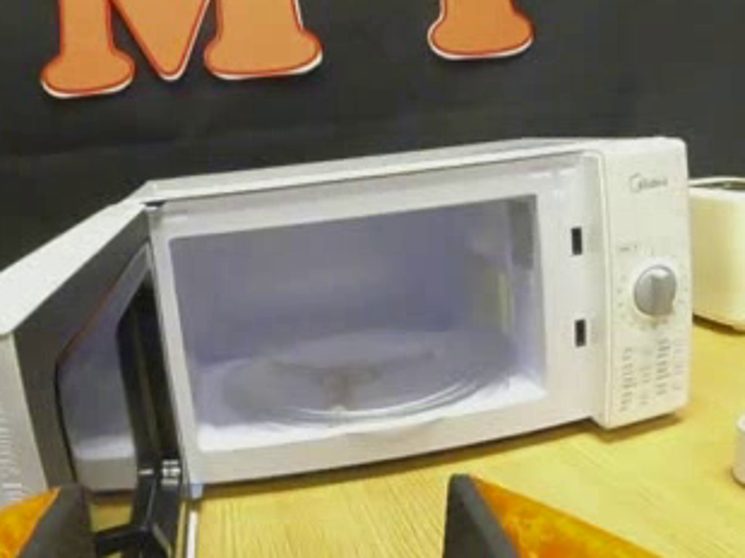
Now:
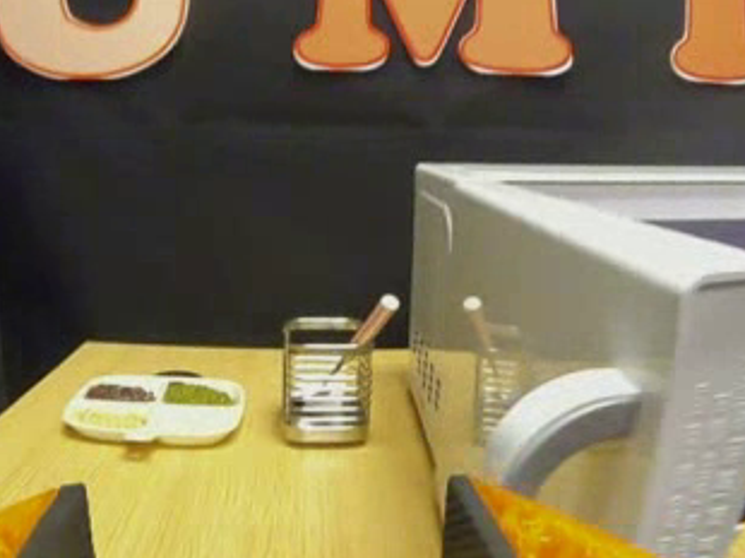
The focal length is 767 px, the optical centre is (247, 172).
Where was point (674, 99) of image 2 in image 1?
[437, 79]
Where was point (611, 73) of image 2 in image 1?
[366, 62]
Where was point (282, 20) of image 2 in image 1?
[30, 52]
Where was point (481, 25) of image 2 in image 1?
[224, 32]
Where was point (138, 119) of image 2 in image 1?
out of view
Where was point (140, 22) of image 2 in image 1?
out of view
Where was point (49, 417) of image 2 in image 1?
out of view
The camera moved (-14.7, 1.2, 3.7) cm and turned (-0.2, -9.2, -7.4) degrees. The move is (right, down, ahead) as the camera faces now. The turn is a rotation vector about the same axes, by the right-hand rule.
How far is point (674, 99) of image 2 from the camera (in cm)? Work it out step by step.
In image 1: (437, 79)
Lens distortion: too large to triangulate
Estimated depth ~ 94.1 cm
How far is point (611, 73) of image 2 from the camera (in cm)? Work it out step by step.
In image 1: (366, 62)
Lens distortion: too large to triangulate
Estimated depth ~ 94.2 cm
